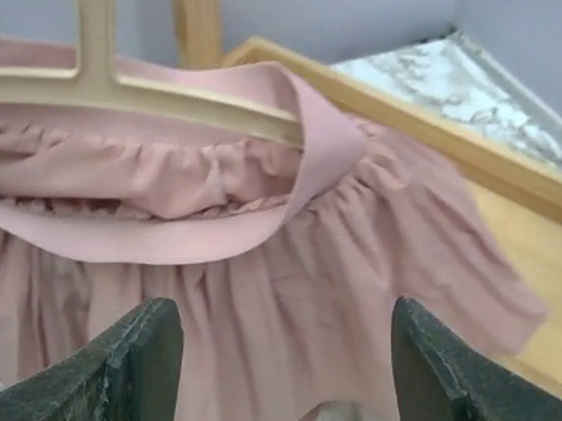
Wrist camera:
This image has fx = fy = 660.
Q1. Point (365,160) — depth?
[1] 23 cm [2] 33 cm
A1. 2

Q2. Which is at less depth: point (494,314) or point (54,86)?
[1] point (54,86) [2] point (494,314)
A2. 1

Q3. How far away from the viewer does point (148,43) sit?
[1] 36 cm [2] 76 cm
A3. 2

